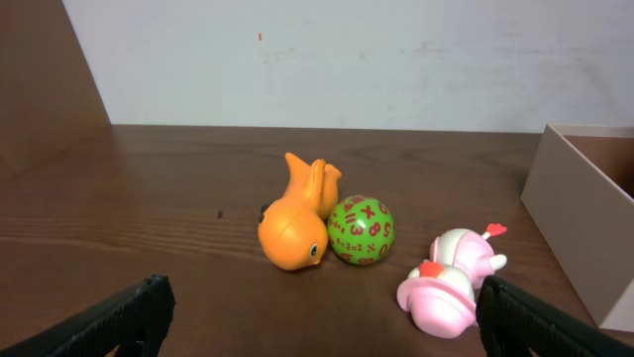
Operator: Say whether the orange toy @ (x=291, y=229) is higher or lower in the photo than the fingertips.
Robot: The orange toy @ (x=291, y=229) is higher in the photo.
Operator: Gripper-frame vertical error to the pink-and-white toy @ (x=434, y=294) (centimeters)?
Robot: Move 11.4 cm down.
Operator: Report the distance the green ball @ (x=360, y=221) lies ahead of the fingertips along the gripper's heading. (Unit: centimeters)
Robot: Around 17.8 cm forward.
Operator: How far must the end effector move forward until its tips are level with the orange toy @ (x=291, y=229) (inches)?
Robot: 6.8 in or so.
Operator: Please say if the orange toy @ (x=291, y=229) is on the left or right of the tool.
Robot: Left for the orange toy @ (x=291, y=229).
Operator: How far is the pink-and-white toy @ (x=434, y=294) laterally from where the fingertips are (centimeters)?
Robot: I'd say 8.8 cm to the right.
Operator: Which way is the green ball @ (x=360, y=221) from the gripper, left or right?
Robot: Should be right.
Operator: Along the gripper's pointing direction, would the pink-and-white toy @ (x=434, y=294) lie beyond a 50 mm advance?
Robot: Yes.
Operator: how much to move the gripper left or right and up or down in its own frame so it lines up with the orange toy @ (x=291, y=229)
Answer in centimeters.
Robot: You'd move 2.5 cm to the left and 9.9 cm down.
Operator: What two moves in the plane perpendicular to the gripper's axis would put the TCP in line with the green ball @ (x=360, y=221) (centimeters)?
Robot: To center the green ball @ (x=360, y=221) on the tool axis, the gripper moves 3.7 cm to the right and 9.3 cm down.
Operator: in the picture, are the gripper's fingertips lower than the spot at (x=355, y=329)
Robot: No.
